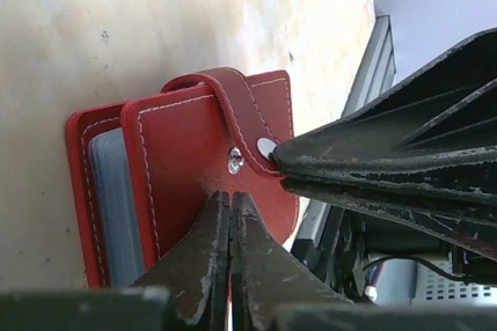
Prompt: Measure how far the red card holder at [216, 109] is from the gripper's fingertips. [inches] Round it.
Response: 1 inch

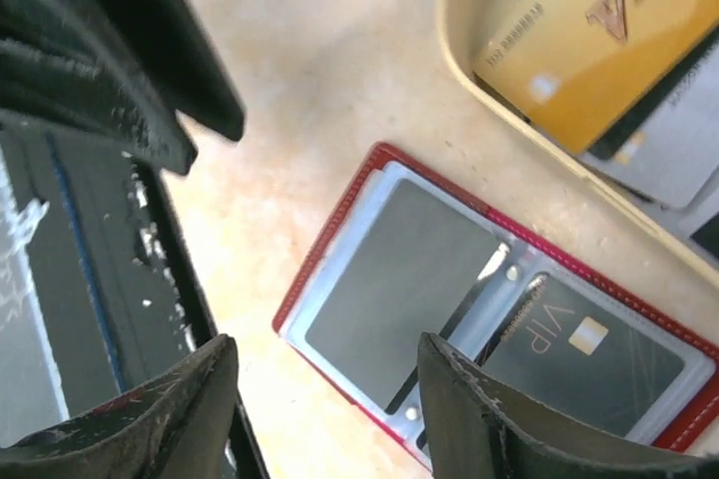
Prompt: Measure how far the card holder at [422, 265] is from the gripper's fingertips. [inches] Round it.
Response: 3 inches

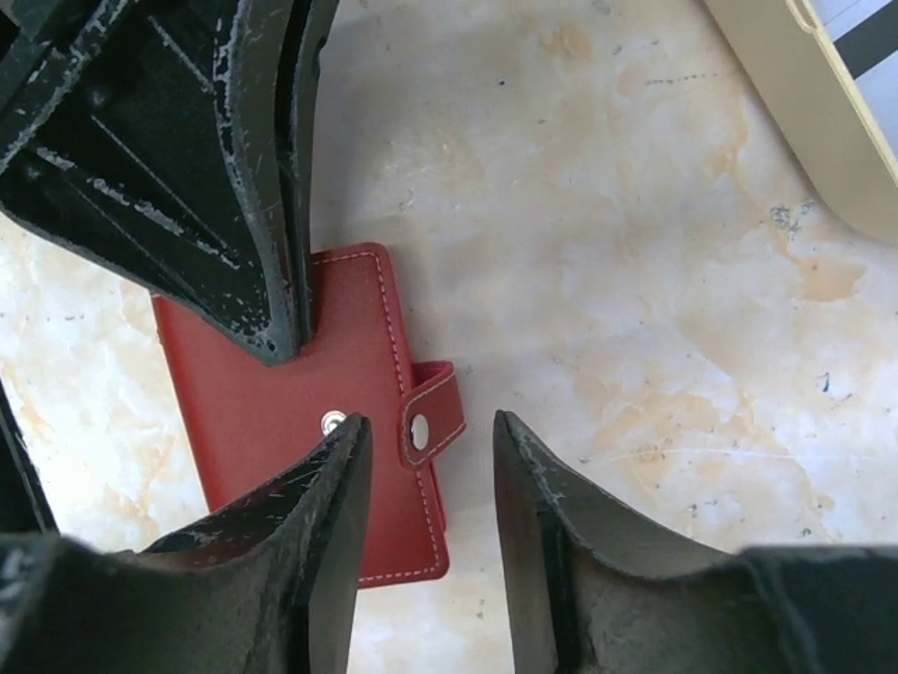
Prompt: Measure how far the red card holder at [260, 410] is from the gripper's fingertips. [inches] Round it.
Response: 3 inches

